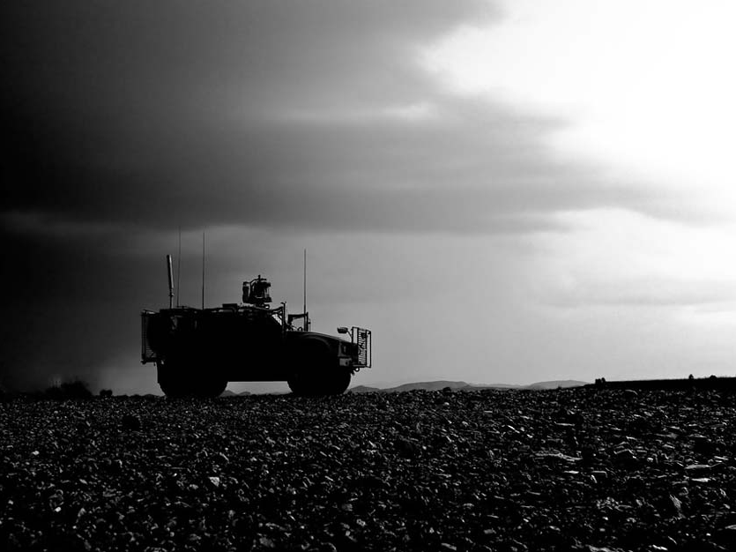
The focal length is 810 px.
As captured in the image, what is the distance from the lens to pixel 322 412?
1419 centimetres

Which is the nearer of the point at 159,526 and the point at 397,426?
the point at 159,526

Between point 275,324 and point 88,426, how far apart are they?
8.53m

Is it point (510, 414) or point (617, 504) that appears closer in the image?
point (617, 504)

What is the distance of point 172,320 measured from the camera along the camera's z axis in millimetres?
21729

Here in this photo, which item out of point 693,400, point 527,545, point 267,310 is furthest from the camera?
point 267,310

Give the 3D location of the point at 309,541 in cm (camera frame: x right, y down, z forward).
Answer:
(-51, 232, 710)

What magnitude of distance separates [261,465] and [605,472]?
12.7 ft

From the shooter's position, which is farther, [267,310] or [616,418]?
[267,310]

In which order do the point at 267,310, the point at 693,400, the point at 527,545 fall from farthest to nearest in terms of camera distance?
the point at 267,310, the point at 693,400, the point at 527,545

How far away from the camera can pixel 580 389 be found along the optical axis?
18677 millimetres

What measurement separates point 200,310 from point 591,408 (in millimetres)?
11178

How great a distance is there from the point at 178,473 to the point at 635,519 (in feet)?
15.4

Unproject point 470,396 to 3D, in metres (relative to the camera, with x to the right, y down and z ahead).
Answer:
(2.13, 2.51, 17.01)

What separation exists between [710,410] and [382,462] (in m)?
7.66

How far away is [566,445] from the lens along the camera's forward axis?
34.9 feet

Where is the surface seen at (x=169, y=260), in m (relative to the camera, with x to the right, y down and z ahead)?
(-5.44, -0.42, 22.21)

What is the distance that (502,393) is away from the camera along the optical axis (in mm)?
17586

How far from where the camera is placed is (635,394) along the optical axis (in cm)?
1678

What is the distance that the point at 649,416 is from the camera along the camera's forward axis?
13.1 meters

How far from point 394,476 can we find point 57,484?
3.55 m

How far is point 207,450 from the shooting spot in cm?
1011

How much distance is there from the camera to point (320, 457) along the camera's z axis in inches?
374
